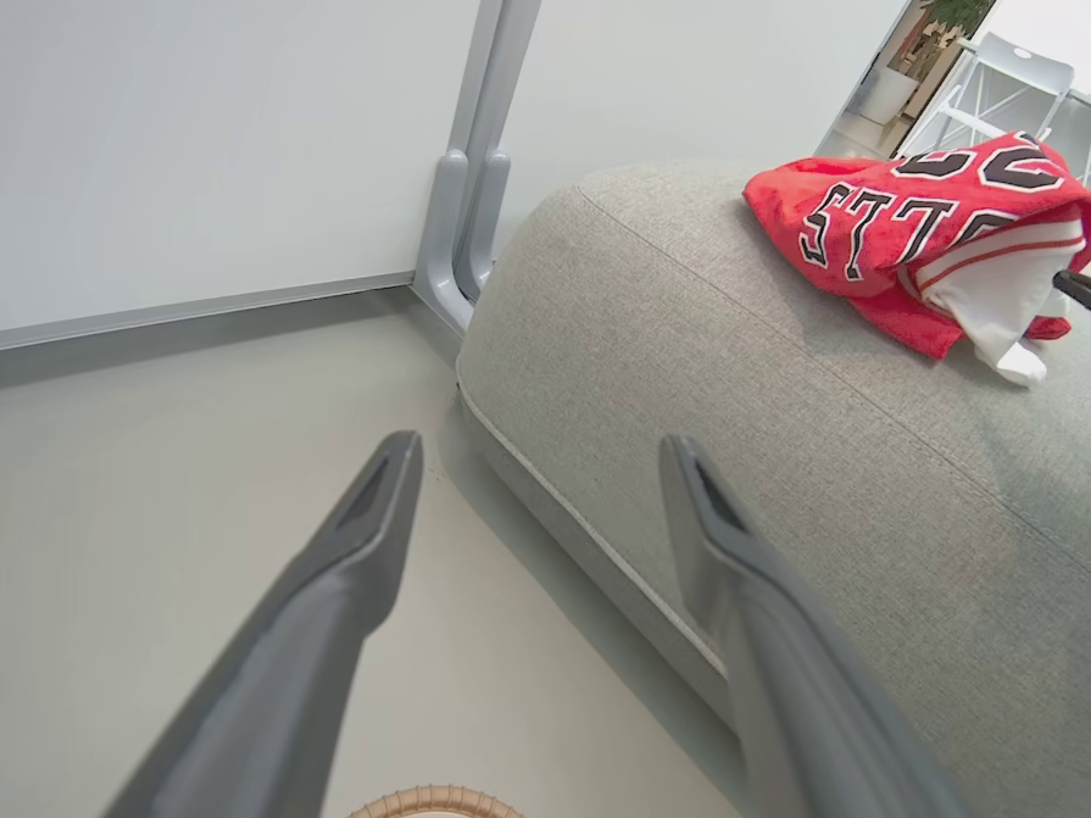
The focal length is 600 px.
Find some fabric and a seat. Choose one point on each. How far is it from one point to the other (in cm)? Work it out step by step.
Fabric: at (938, 235), depth ~ 31.6 cm
Seat: at (1045, 74), depth ~ 273.2 cm
Offset in the image plane ~ 275.9 cm
Depth offset = 273.2 - 31.6 = 241.6 cm
Distance = sqrt(offset in the image plane**2 + depth offset**2) = sqrt(275.9**2 + 241.6**2) = 366.7 cm
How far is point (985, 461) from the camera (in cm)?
33.1
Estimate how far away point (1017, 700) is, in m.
0.314
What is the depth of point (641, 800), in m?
0.468
